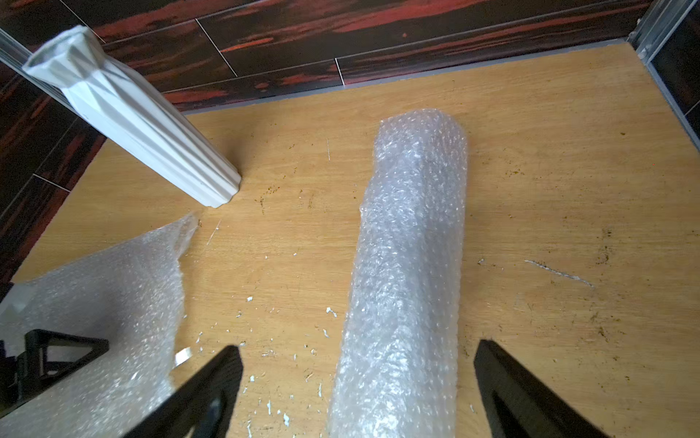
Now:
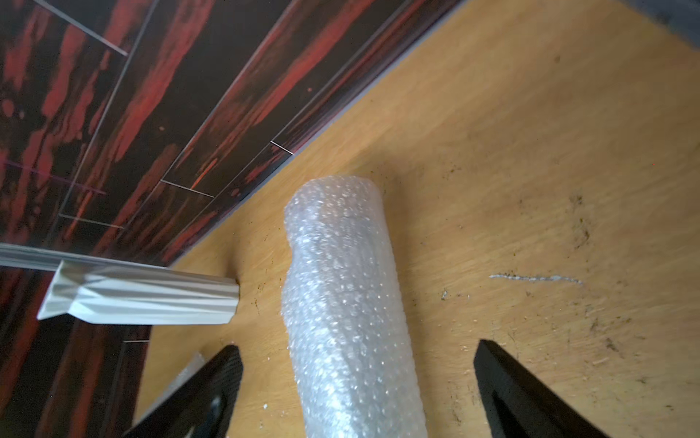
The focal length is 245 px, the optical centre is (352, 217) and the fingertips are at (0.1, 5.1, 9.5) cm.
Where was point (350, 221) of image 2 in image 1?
[453, 161]
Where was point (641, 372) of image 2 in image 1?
[616, 353]
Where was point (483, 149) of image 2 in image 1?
[546, 168]
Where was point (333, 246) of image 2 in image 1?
[440, 174]
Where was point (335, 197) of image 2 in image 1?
[449, 134]
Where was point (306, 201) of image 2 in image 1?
[423, 123]
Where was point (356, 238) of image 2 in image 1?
[456, 178]
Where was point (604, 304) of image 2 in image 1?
[605, 305]
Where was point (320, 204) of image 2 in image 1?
[437, 132]
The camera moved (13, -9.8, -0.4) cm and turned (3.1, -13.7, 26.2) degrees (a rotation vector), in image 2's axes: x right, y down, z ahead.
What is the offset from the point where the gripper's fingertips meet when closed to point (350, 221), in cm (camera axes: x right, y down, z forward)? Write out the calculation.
In image 1: (453, 161)
Lens distortion: small
Without the rotation = (453, 161) rotated by (-3.1, 13.7, -26.2) degrees = (487, 112)
Shift in x = 487 − 350 = 137 px
Pixels from centre = 487 − 352 = 135 px
Depth = (focal length × move right − pixels from centre × move ahead) / shift = (245 × 13 − 135 × (-0.4)) / 137 = (3185 − (-54)) / 137 = 3239 / 137 = 23.6 cm
Right of the camera = (x − centre x) × depth / focal length = (350 − 352) × 23.6 / 245 = -0.2 cm
Down from the camera = (y − centre y) × depth / focal length = (221 − 217) × 23.6 / 245 = 0.4 cm
Offset = (right, down, depth) − fingertips = (-0.2, 0.4, 23.6) − (0.1, 5.1, 9.5) = (-0.3, -4.7, 14.1) cm
Would closing now pinch that exact spot? no
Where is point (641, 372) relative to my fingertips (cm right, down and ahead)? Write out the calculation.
In image 1: (616, 353)
Lens distortion: small
Without the rotation = (616, 353) rotated by (-3.1, 13.7, -26.2) degrees = (863, 224)
Shift in x = 863 − 641 = 222 px
Pixels from centre = 863 − 352 = 511 px
Depth = (focal length × move right − pixels from centre × move ahead) / shift = (245 × 13 − 511 × (-0.4)) / 222 = (3185 − (-204.4)) / 222 = 3389.4 / 222 = 15.3 cm
Right of the camera ≈ 18.1 cm
Down from the camera ≈ 9.1 cm
Offset = (right, down, depth) − fingertips = (18.1, 9.1, 15.3) − (0.1, 5.1, 9.5) = (18.0, 4.0, 5.8) cm
Would closing now pinch that exact spot? no
